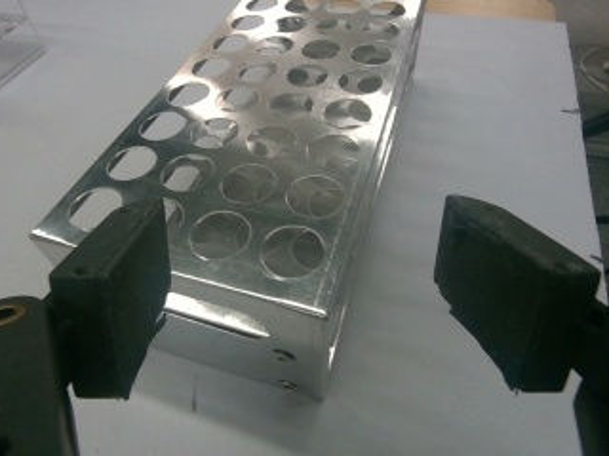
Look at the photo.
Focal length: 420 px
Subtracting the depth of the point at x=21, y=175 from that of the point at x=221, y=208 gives -12 centimeters.
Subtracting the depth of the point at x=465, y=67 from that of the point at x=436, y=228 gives -10 centimeters.
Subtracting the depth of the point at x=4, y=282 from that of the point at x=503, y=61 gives 12 centimeters.
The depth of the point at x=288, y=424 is 16 centimeters.
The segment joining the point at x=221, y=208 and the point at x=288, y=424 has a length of 9 centimeters.
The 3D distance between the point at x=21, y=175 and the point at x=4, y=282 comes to 9 centimeters.
